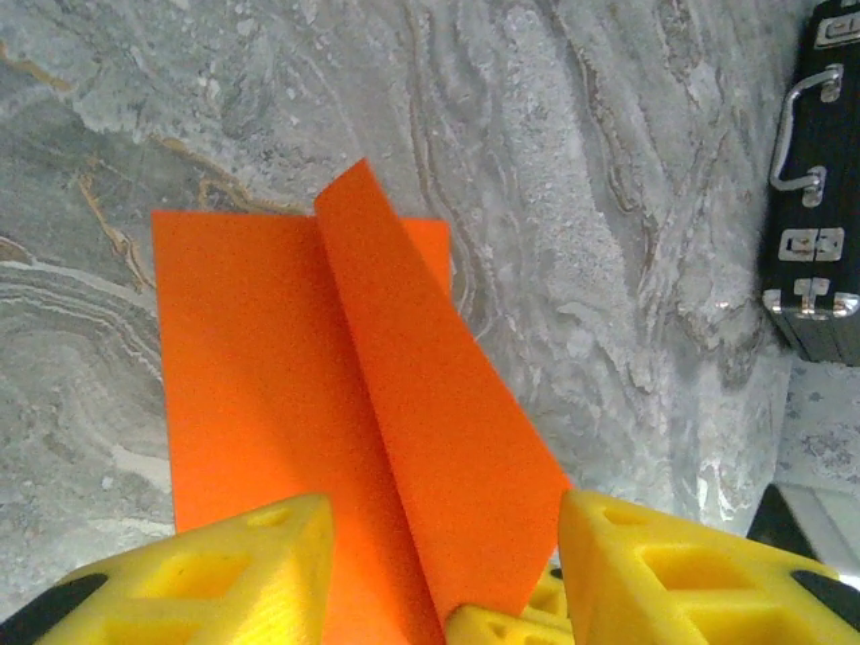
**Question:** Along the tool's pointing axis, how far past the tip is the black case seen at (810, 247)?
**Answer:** 13.1 in

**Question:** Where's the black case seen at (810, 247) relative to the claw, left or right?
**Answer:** right

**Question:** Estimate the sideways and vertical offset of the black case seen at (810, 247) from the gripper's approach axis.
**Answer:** right by 11.5 in and down by 2.1 in

